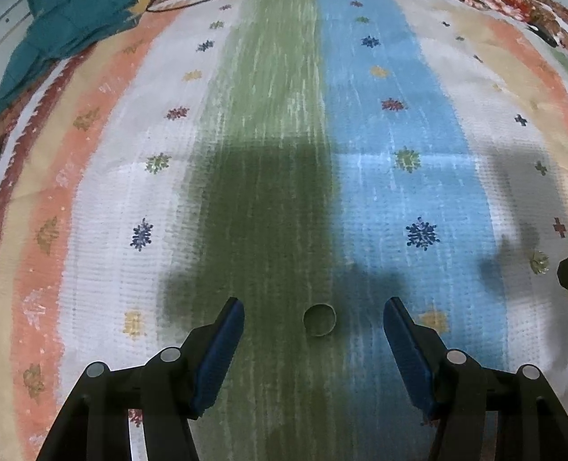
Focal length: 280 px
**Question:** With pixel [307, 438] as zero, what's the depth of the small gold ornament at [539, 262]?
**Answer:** That's about 21 millimeters.

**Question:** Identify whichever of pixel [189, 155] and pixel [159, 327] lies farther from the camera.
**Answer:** Pixel [189, 155] sits farther back.

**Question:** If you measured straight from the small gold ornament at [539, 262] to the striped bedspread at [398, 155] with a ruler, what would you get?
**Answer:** ~141 millimeters

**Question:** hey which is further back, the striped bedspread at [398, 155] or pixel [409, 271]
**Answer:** The striped bedspread at [398, 155] is further.

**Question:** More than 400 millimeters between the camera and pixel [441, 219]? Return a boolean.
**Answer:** False

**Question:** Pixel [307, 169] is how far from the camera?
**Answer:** 185 millimeters, roughly.

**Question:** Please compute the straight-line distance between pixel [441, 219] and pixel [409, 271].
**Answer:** approx 45 millimeters

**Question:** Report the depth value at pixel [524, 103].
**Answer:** Estimated at 199 millimeters.

